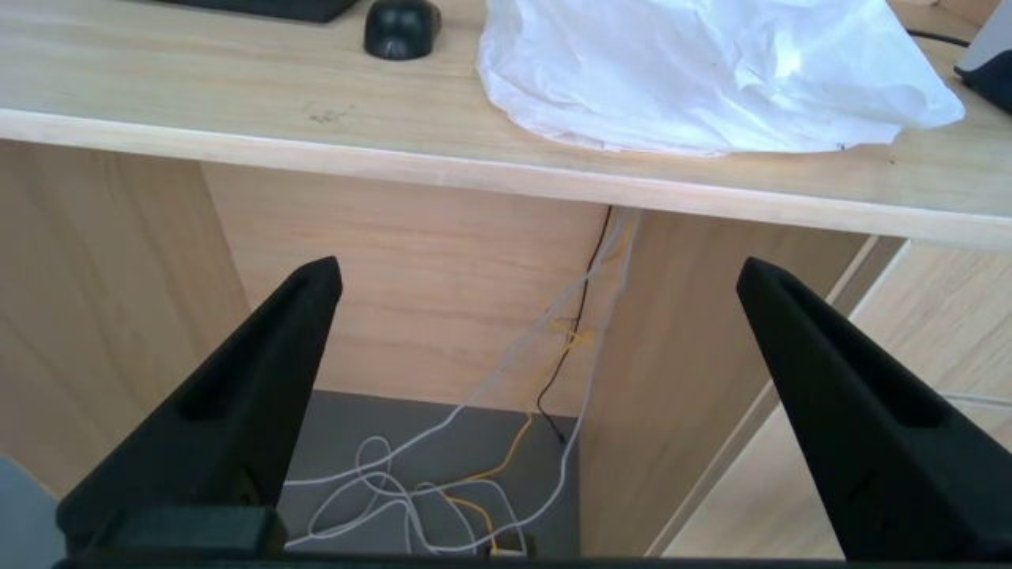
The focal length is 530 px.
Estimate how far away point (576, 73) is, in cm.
31.1
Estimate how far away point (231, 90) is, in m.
0.312
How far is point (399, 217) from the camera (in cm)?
88.0
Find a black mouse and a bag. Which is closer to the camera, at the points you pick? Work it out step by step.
Black mouse: pixel (388, 46), depth ≈ 36.8 cm
Bag: pixel (661, 76), depth ≈ 28.0 cm
Compare the depths: 28.0 < 36.8
Closer to the camera: bag
